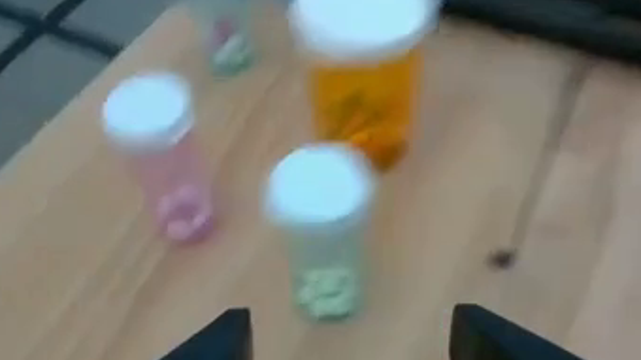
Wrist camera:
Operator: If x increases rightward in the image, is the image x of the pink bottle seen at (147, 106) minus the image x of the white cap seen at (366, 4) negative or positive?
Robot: negative
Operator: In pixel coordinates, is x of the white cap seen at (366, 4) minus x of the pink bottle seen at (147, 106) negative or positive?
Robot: positive
